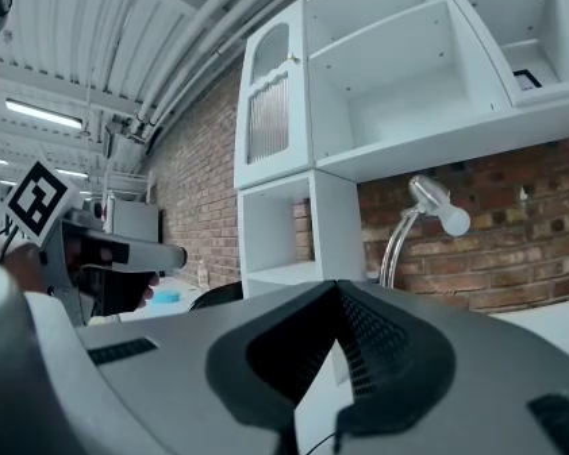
Query: Check whether the distance from the camera to the lamp larger located at (x=429, y=207) is below 200 mm.
(a) Yes
(b) No
Result: b
Query: Check whether the distance from the camera to the spot at (x=192, y=161) is below 3000 mm.
(a) Yes
(b) No
Result: a
Query: Check whether the distance from the camera to the spot at (x=461, y=213) is below 470 mm.
(a) No
(b) Yes
Result: b
Query: Check whether the distance from the camera to the spot at (x=233, y=101) is below 600 mm.
(a) Yes
(b) No
Result: b
Query: Check whether the distance from the camera to the spot at (x=152, y=192) is below 2000 mm.
(a) No
(b) Yes
Result: a
Query: Check whether the distance from the camera to the spot at (x=441, y=243) is below 300 mm.
(a) Yes
(b) No
Result: b
Query: Which is further into the scene, the spot at (x=172, y=157) or the spot at (x=496, y=89)?
(a) the spot at (x=172, y=157)
(b) the spot at (x=496, y=89)
Result: a
Query: How much distance lies between the spot at (x=152, y=192) and the lamp larger located at (x=429, y=207), point to point?
(a) 5538 mm
(b) 3372 mm
Result: b
